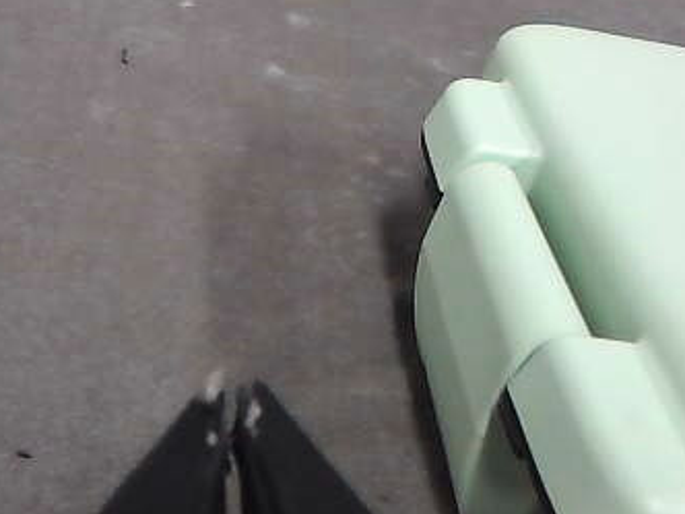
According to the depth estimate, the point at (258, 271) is 33.5 cm from the camera.
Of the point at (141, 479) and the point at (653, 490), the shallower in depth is the point at (141, 479).
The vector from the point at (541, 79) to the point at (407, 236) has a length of 9.2 cm.
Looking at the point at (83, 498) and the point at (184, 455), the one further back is the point at (83, 498).
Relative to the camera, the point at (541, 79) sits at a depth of 30.8 cm.
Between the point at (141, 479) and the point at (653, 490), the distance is 12.1 cm.
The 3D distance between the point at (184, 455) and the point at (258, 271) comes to 23.7 cm.
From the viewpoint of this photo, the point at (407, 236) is 37.6 cm away.
